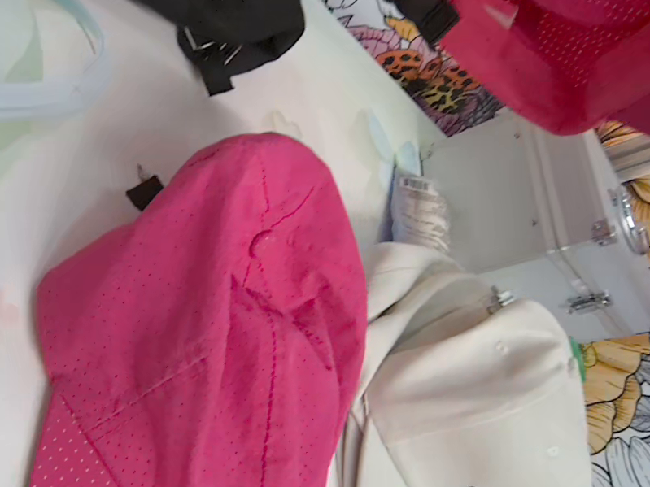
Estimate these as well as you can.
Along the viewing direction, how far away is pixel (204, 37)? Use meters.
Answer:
roughly 0.330 meters
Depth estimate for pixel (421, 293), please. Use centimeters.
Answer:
roughly 39.8 centimeters
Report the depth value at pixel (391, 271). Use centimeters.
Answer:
roughly 38.9 centimeters
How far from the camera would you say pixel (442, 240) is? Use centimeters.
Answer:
roughly 52.0 centimeters
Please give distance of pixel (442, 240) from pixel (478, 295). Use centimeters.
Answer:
roughly 11.0 centimeters
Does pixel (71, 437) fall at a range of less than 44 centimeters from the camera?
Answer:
yes
